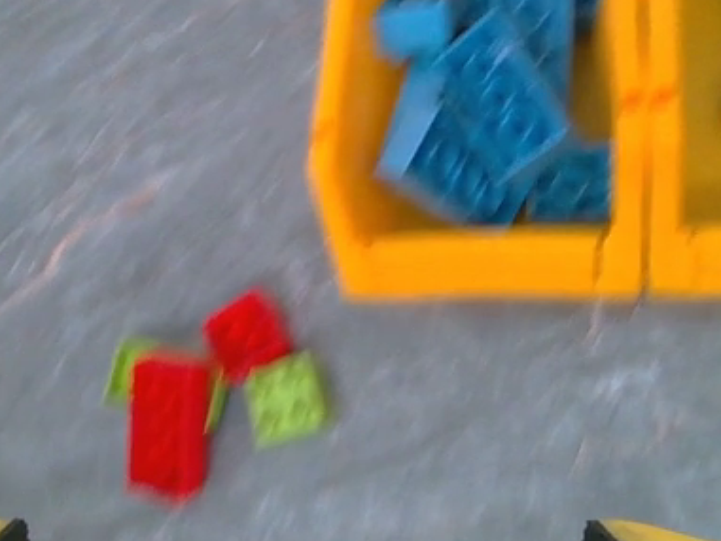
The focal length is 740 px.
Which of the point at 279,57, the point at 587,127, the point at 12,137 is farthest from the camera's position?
the point at 12,137

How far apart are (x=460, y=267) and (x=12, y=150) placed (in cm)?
31.2

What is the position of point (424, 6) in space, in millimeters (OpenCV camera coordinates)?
(27, -112, 318)

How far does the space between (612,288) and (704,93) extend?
0.104 m

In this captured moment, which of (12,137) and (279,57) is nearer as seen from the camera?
(279,57)

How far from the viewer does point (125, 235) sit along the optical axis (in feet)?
1.338

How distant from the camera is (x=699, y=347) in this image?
30.4cm

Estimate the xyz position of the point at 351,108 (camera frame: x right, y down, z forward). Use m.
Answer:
(-0.004, -0.067, 0.307)

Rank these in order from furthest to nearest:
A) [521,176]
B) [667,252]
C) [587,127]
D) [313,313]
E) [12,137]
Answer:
[12,137]
[313,313]
[587,127]
[521,176]
[667,252]

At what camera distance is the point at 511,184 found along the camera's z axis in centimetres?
30.5

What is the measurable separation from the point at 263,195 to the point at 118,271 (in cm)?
9.4

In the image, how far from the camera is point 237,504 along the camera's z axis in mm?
344

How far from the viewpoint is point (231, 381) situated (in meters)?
0.345

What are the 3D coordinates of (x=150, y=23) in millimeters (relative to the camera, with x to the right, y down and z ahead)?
(-129, -152, 446)

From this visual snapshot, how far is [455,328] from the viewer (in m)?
0.336

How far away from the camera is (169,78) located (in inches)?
16.88

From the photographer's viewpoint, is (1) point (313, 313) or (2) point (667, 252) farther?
(1) point (313, 313)

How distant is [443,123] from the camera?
0.303 meters

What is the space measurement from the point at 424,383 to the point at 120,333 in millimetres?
169

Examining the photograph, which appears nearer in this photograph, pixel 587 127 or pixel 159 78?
pixel 587 127

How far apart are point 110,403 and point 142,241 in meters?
0.090

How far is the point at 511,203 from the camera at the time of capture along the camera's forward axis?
31.9 cm

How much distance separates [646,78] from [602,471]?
15.2 centimetres
